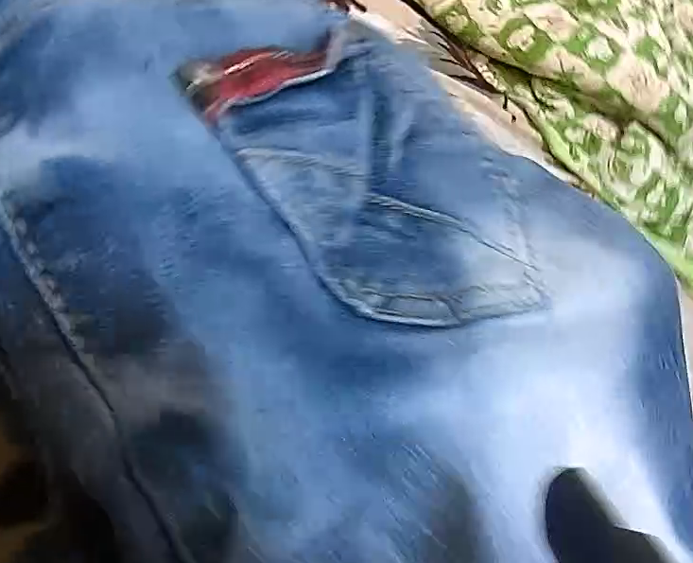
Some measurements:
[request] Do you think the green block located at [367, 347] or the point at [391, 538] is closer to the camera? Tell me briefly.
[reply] I can't spot any green block.
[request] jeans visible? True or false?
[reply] true
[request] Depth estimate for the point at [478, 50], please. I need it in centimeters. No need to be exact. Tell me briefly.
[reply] 47 cm.
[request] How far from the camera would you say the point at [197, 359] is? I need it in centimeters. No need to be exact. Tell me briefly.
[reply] The point at [197, 359] sits about 11 cm away.
